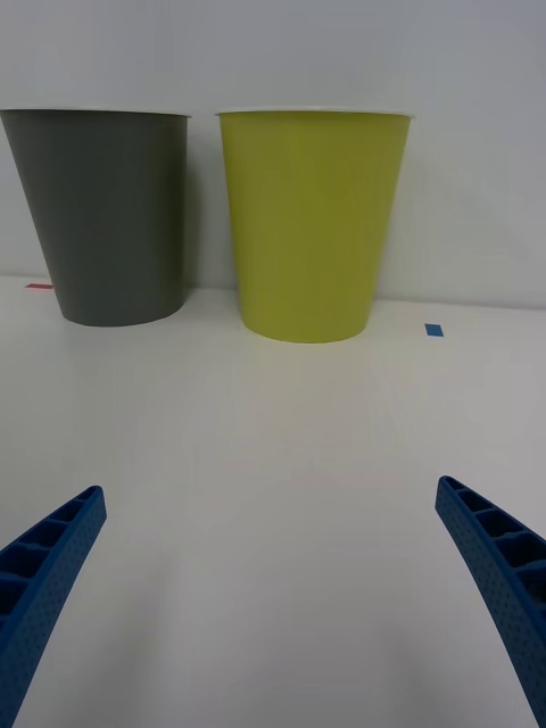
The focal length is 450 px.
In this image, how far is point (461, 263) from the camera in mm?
604

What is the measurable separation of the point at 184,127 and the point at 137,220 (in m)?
0.117

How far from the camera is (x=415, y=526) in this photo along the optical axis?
0.266 m

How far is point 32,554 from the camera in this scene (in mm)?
119

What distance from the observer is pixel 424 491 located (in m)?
0.293

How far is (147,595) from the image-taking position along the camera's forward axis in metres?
0.223

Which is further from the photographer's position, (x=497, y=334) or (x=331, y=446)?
(x=497, y=334)

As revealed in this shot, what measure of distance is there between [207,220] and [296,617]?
0.540 metres

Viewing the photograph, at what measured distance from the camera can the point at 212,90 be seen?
0.549 metres

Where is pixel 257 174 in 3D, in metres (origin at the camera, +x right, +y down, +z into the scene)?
(-0.013, -0.181, 0.422)

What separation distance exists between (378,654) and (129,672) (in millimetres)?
110

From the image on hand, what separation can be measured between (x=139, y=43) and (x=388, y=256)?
41.0 centimetres

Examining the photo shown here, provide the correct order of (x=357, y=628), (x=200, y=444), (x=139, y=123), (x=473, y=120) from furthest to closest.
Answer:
(x=473, y=120) > (x=139, y=123) > (x=200, y=444) > (x=357, y=628)

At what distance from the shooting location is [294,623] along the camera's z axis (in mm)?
211

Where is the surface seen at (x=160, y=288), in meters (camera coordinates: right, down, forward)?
(-0.135, -0.094, 0.544)

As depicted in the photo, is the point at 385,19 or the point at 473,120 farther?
the point at 473,120

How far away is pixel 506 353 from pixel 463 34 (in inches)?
13.86

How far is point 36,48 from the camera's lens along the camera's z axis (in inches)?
22.02

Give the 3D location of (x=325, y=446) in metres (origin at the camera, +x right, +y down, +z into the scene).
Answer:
(0.041, 0.061, 0.335)

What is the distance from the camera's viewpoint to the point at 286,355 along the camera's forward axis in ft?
1.550

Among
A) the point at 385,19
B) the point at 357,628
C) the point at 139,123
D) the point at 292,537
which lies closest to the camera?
the point at 357,628

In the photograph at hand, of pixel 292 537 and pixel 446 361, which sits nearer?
pixel 292 537
